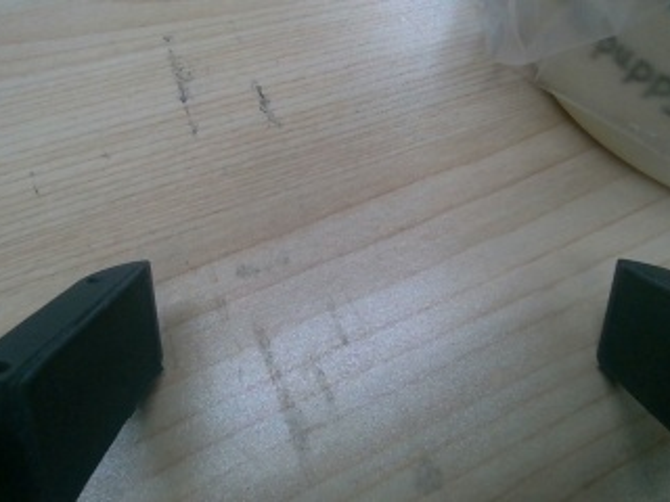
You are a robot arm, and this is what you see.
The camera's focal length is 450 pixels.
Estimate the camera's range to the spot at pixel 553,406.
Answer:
103 mm
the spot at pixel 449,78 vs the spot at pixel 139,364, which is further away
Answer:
The spot at pixel 449,78
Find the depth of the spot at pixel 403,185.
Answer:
127 mm
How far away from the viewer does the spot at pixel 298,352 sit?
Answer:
106 mm
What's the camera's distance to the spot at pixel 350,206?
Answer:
124 mm
